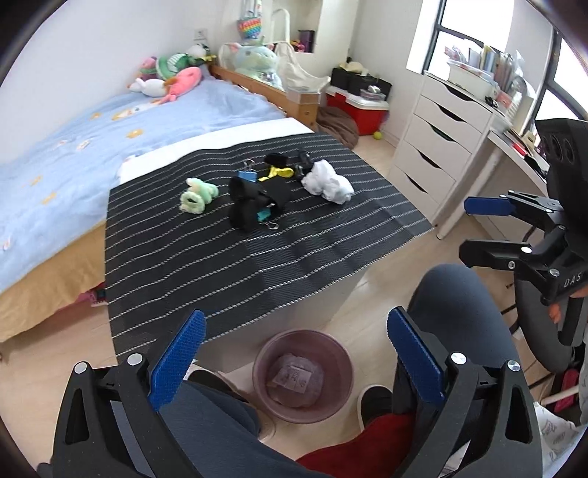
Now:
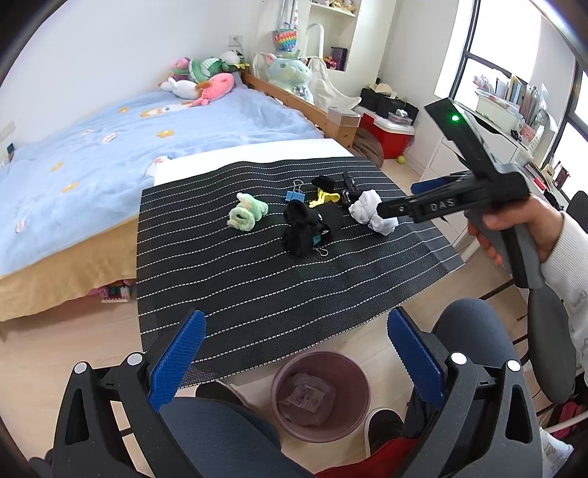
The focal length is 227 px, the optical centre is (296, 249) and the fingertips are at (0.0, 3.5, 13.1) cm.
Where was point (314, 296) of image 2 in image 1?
[261, 268]
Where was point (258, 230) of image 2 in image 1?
[209, 211]
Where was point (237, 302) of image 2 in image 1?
[189, 280]
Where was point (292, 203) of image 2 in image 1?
[233, 180]
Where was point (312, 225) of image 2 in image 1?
[254, 200]
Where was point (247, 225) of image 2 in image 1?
[197, 208]
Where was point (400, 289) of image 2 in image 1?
[357, 256]
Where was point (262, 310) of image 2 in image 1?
[212, 286]
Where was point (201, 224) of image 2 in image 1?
[159, 213]
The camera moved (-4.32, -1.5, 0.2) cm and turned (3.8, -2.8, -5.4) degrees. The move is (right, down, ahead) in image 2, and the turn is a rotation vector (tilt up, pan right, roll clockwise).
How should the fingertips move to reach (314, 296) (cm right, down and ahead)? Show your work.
Match in image 1: (261, 268)
Lens distortion: small
Corrected for the turn = (261, 268) rotated by (-3.8, 2.8, 5.4) degrees = (270, 280)
Shift in x = 270 - 314 = -44 px
Pixels from centre = 270 - 296 = -26 px
Depth = (focal length * move right - pixels from centre * move ahead) / shift = (227 * (-4.32) - (-26) * 0.2) / (-44) = (-980.64 - (-5.2)) / (-44) = -975.44 / (-44) = 22.2 cm
Right of the camera = (x - centre x) * depth / focal length = (314 - 296) * 22.2 / 227 = 1.8 cm
Down from the camera = (y - centre y) * depth / focal length = (296 - 249) * 22.2 / 227 = 4.6 cm
Offset = (right, down, depth) - fingertips = (1.8, 4.6, 22.2) - (0.0, 3.5, 13.1) = (1.8, 1.1, 9.1) cm
Would the fingertips close on that exact spot? no
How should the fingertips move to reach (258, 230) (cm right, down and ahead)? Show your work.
Match in image 1: (209, 211)
Lens distortion: too large to triangulate
Depth: about 26.3 cm
Right of the camera: about -4.6 cm
Down from the camera: about -2.2 cm
Offset = (right, down, depth) - fingertips = (-4.6, -2.2, 26.3) - (0.0, 3.5, 13.1) = (-4.6, -5.7, 13.2) cm
Would the fingertips close on that exact spot? no
